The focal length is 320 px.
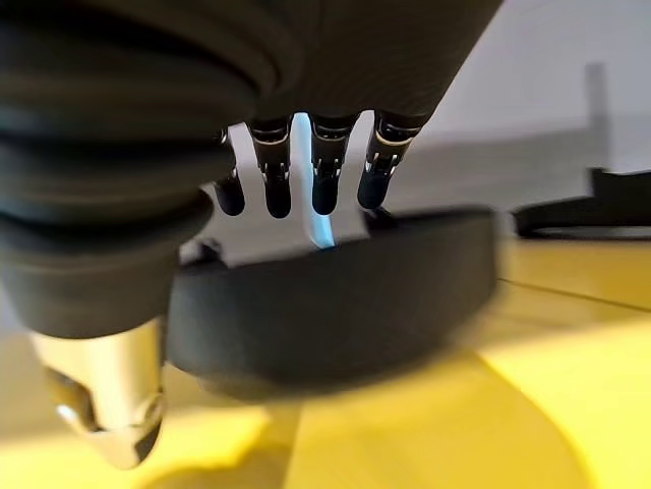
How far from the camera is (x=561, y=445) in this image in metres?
0.106

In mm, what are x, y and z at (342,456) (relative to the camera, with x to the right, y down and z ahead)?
(11, 69, 114)

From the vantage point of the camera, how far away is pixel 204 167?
62 millimetres

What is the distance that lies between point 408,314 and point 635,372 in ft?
0.291

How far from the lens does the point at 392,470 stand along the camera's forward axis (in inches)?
4.23

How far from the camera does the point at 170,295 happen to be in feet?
0.256

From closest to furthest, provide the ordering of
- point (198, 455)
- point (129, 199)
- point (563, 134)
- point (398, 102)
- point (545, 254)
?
point (129, 199), point (398, 102), point (198, 455), point (545, 254), point (563, 134)

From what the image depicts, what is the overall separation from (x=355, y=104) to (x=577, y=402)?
13.2 centimetres

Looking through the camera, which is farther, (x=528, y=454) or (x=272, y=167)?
(x=272, y=167)

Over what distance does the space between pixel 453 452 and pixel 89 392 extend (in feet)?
0.363

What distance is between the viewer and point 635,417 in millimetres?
109

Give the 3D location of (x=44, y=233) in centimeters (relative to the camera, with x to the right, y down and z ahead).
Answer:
(-4.1, -0.4, 5.0)

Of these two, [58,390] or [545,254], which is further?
[545,254]

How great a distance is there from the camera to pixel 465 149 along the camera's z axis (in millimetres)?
560

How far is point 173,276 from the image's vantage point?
0.242 feet

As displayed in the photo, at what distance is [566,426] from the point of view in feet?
0.366

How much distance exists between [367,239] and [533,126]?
1.962 ft

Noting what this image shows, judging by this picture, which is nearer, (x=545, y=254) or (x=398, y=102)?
(x=398, y=102)

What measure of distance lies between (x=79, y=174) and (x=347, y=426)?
119mm

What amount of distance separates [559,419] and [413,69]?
0.126m

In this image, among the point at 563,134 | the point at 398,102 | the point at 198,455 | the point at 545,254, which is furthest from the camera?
the point at 563,134

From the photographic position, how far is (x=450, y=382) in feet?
0.444

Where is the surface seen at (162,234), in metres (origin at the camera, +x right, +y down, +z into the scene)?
(-0.028, -0.005, 0.061)
